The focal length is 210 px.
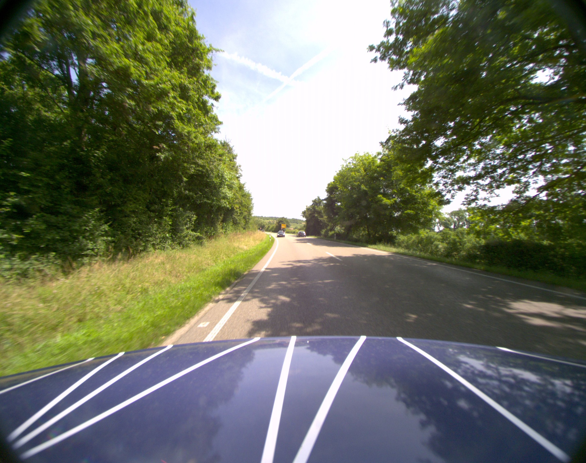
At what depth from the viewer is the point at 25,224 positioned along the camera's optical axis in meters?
5.50

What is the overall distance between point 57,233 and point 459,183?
15234 mm

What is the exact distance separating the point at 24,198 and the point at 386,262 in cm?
1257

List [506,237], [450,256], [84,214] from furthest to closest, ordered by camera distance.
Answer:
1. [450,256]
2. [506,237]
3. [84,214]

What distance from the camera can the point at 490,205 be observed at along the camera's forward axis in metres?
9.80

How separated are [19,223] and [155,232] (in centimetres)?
447

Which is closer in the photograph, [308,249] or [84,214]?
[84,214]

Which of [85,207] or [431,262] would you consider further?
[431,262]

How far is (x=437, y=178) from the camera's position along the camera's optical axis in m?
10.1

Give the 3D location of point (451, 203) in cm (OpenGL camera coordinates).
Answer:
(692, 135, -904)

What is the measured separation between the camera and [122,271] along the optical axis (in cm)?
618

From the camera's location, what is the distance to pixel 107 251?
6758mm

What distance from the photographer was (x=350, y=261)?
1079 centimetres

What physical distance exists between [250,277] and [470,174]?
1133cm

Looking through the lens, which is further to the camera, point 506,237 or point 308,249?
point 308,249

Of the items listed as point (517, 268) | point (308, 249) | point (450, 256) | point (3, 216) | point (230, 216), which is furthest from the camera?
point (450, 256)

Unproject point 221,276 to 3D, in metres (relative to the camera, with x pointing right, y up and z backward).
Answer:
(-2.53, -1.48, -7.13)

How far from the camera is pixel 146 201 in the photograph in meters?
9.56

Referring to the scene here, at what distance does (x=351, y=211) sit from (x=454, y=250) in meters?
25.0

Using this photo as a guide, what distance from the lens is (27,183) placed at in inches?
201

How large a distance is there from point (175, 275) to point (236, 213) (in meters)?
18.6

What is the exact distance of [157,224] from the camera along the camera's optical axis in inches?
405

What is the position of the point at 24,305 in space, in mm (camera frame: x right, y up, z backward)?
(-5178, -1369, -3953)
